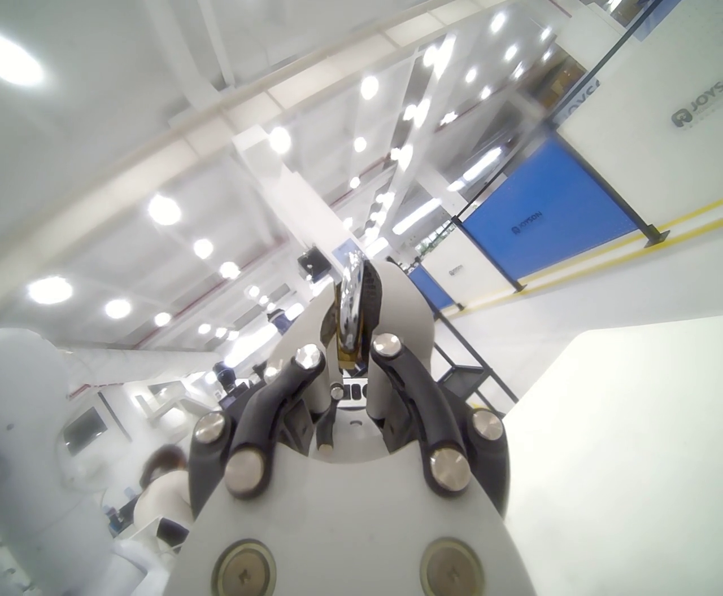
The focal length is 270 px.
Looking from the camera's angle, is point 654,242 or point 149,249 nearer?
point 654,242

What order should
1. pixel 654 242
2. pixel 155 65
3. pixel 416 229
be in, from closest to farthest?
pixel 654 242
pixel 155 65
pixel 416 229

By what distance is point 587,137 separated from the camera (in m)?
1.736

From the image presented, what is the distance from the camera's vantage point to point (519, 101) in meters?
5.138

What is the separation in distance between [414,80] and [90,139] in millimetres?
4149

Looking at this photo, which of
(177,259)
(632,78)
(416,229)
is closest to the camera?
(632,78)

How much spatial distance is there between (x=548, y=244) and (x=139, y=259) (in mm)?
4809

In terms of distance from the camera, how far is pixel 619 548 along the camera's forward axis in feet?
0.731

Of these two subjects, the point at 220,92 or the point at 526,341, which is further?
the point at 220,92

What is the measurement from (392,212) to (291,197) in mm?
3220

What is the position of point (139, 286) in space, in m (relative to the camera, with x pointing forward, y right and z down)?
(3.910, -3.209, 0.005)

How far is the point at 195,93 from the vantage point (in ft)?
8.271

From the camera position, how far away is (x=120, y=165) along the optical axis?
2.492 meters

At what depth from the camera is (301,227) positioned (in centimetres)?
327.2

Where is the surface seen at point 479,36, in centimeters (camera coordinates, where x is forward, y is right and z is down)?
(364.4, 175.1, -355.5)

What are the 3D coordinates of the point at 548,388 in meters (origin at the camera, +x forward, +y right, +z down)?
(0.505, 0.367, 0.196)

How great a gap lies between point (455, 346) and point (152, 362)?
5.626 meters

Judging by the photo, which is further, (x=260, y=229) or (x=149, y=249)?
(x=260, y=229)

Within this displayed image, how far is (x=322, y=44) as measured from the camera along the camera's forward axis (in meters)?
2.951

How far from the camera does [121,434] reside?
15.542 feet

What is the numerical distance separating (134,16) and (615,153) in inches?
139.82

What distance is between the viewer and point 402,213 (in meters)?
6.238

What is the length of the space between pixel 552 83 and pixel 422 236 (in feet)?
11.824
